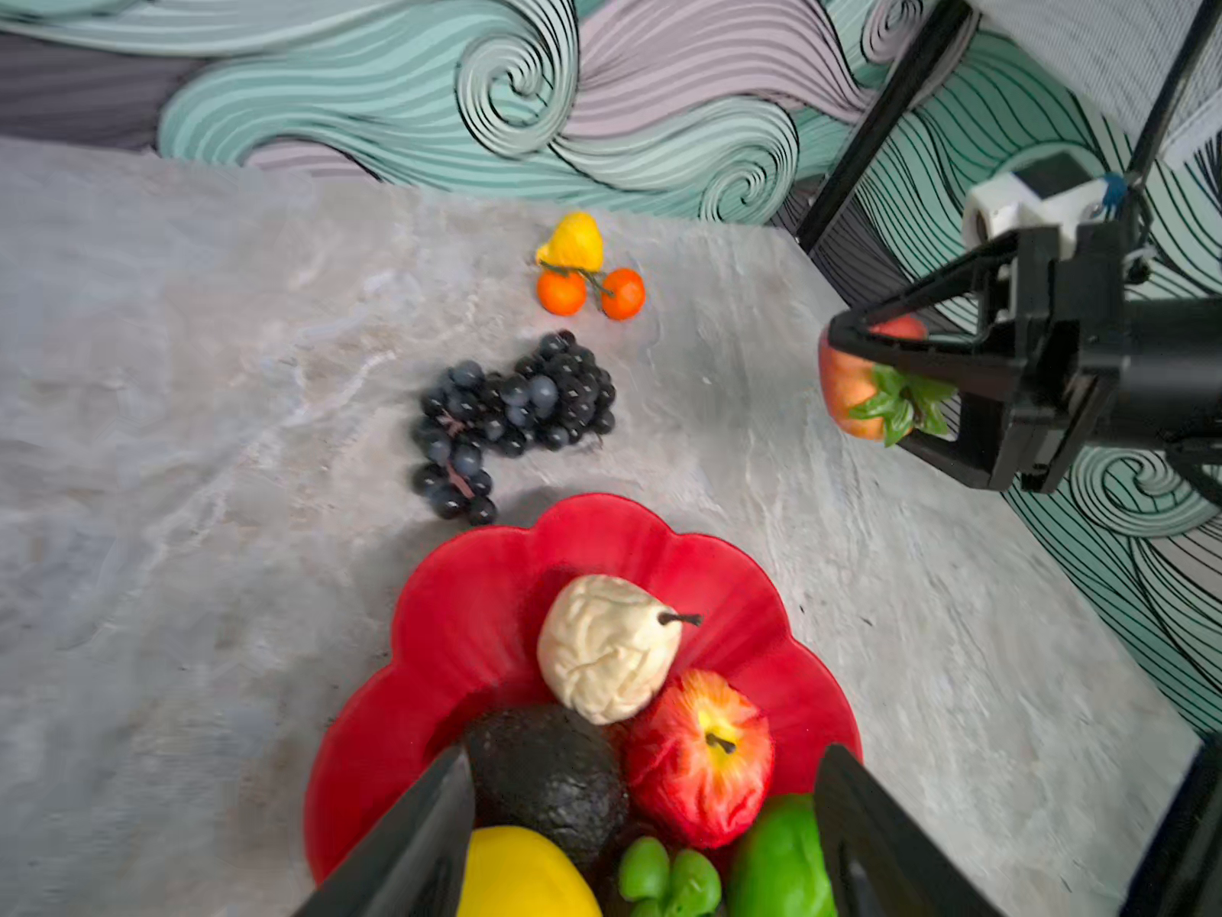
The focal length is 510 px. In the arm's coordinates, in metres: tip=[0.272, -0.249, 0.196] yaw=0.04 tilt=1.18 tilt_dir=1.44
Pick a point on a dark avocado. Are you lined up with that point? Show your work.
Dark avocado: at (547, 774)
Going straight down, the gripper lands at: (515, 834)
Offset right in the image ≈ 0.013 m
Offset up in the image ≈ 0.022 m
Image right, in the arm's axes = (cos(yaw), sin(yaw)) = (cos(0.04), sin(0.04)) = (0.999, 0.040)
Image up, in the arm's axes = (-sin(yaw), cos(yaw)) = (-0.040, 0.999)
Move = offset right * image right + offset up * image up = 0.013 * (0.999, 0.040) + 0.022 * (-0.040, 0.999) = (0.012, 0.022) m
Goal = tip + move = (0.272, -0.249) + (0.012, 0.022) = (0.284, -0.227) m
Distance to move = sqrt(0.012^2 + 0.022^2) = 0.025 m
Lined up (within 0.02 m)? 0.025 >= 0.02, so no
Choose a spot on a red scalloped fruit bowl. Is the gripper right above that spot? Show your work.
Red scalloped fruit bowl: at (476, 612)
Going straight down, the gripper lands at: (515, 834)
Offset right in the image ≈ -0.026 m
Offset up in the image ≈ 0.089 m
Image right, in the arm's axes = (cos(yaw), sin(yaw)) = (cos(0.04), sin(0.04)) = (0.999, 0.040)
Image up, in the arm's axes = (-sin(yaw), cos(yaw)) = (-0.040, 0.999)
Move = offset right * image right + offset up * image up = -0.026 * (0.999, 0.040) + 0.089 * (-0.040, 0.999) = (-0.030, 0.088) m
Goal = tip + move = (0.272, -0.249) + (-0.030, 0.088) = (0.242, -0.161) m
Distance to move = sqrt((-0.030)^2 + 0.088^2) = 0.093 m
Lined up (within 0.02 m)? 0.093 >= 0.02, so no
